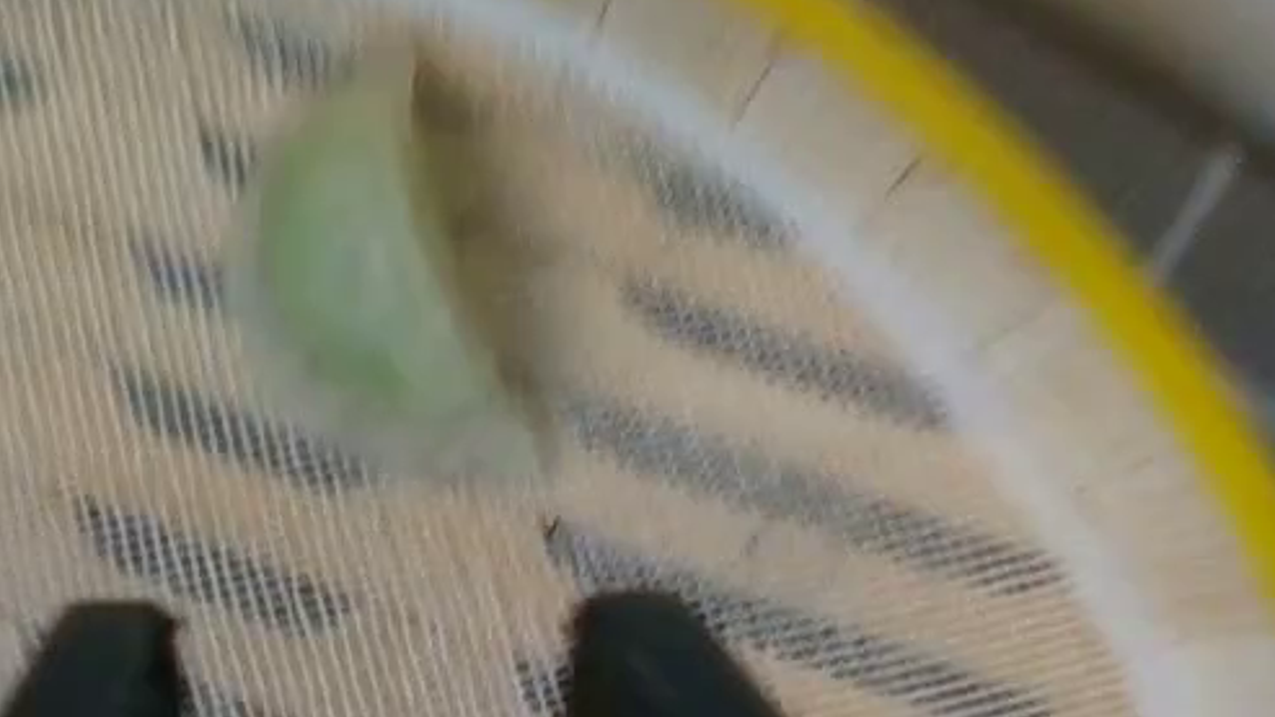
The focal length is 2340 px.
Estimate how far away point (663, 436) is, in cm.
26.1
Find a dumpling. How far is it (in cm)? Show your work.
Location: (360, 278)
Opposite edges: (306, 112), (425, 474)
Apparent span = sqrt((425 - 306)^2 + (474 - 112)^2) = 381 px
Real span ≈ 4.4 cm
Depth = focal length * real span / apparent span = 2340 * 4.4 / 381 = 27.0 cm
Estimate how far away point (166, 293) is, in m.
0.27
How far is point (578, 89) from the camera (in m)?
0.27
